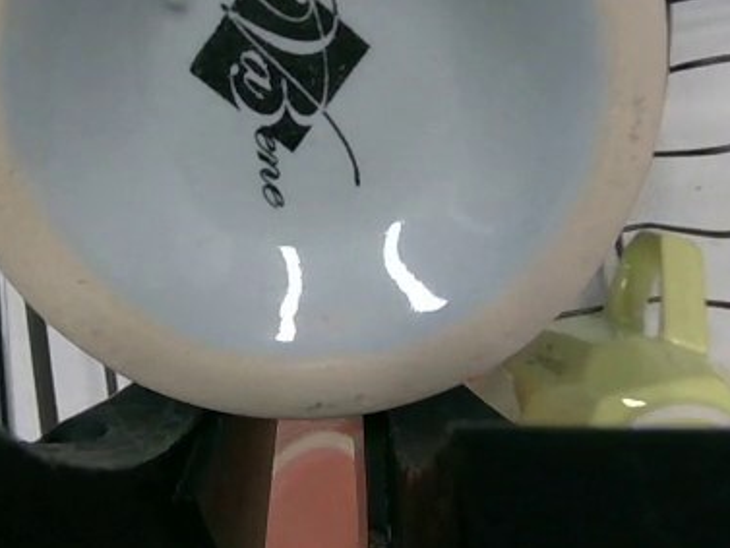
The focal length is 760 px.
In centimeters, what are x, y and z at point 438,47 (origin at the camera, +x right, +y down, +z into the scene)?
(0.8, -2.5, 8.4)

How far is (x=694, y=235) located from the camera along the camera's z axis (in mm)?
342

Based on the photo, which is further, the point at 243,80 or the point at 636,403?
the point at 636,403

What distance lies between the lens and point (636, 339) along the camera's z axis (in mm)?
236

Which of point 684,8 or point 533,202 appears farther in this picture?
point 684,8

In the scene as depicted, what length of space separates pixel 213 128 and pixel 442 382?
3.8cm

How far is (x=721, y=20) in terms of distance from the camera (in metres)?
0.342

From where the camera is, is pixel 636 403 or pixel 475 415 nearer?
pixel 475 415

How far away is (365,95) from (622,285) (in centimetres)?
23.7

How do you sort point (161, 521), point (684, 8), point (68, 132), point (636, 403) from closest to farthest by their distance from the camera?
point (161, 521)
point (68, 132)
point (636, 403)
point (684, 8)

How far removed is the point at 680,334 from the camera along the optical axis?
23.5 cm

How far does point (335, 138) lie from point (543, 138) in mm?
23

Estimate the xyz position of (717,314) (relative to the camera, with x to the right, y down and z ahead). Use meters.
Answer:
(0.155, 0.017, 0.341)

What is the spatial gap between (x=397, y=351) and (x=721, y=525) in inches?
2.03

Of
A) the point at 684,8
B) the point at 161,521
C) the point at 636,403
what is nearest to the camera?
the point at 161,521

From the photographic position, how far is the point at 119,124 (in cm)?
8.1

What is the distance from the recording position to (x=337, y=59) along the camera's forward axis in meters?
0.083

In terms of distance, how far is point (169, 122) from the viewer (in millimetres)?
83

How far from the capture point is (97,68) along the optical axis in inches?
3.07

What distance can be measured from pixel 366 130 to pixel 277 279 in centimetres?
2.0

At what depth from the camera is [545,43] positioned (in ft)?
0.259

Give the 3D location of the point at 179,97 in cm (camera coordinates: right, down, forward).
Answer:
(-2.1, -2.0, 8.2)

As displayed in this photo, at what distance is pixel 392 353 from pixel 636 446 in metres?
0.049
